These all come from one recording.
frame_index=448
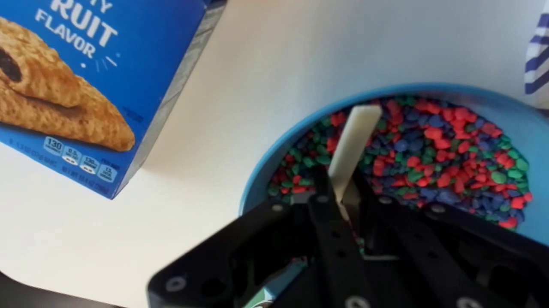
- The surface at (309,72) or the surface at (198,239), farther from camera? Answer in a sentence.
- Seen from the camera, of the surface at (309,72) and the surface at (198,239) the further one is the surface at (198,239).
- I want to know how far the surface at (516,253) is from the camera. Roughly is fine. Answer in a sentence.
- The camera depth at the surface at (516,253) is 4in.
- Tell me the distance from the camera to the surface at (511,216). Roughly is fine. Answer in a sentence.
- In this image, the depth of the surface at (511,216) is roughly 7in.
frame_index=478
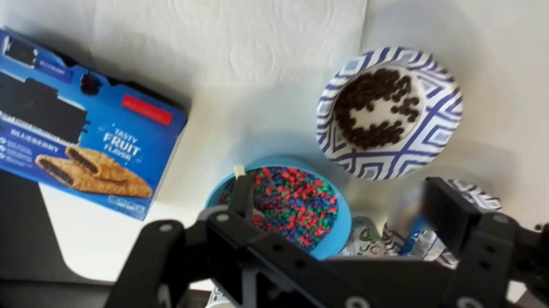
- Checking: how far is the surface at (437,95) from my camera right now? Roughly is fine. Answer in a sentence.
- The camera depth at the surface at (437,95) is 13in.
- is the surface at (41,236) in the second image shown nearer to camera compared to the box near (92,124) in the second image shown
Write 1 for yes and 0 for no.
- 0
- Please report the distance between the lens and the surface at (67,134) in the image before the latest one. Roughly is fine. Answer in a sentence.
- The camera sees the surface at (67,134) in the image before the latest one at a depth of 7in.
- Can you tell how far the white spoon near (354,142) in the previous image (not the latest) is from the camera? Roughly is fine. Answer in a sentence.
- The white spoon near (354,142) in the previous image (not the latest) sits 5in from the camera.
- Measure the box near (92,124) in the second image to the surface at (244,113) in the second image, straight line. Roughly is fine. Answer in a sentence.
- A string stretched from the box near (92,124) in the second image to the surface at (244,113) in the second image would measure 6in.
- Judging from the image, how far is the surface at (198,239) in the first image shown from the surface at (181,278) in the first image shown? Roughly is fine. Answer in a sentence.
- The surface at (198,239) in the first image shown and the surface at (181,278) in the first image shown sit about 8in from each other.
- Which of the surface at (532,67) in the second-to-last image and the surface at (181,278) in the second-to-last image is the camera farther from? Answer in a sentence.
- Between the surface at (532,67) in the second-to-last image and the surface at (181,278) in the second-to-last image, the object deeper in the scene is the surface at (532,67) in the second-to-last image.
